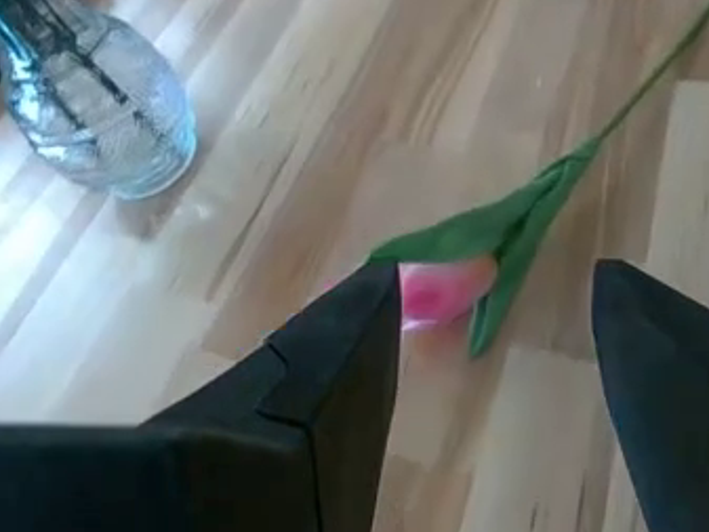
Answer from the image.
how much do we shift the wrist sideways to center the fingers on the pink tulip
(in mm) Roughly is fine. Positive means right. -10
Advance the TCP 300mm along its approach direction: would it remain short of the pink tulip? No
